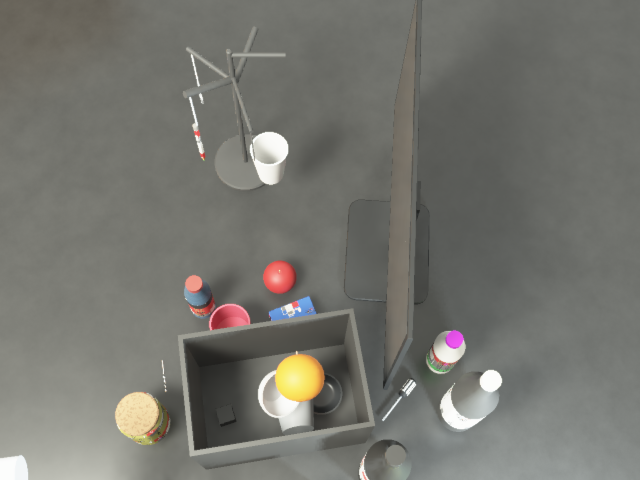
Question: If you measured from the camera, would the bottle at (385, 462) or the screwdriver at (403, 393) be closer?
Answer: the bottle

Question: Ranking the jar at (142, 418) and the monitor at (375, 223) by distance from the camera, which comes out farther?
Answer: the monitor

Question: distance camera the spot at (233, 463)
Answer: 1.43 meters

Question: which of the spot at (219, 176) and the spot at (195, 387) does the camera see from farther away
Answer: the spot at (219, 176)

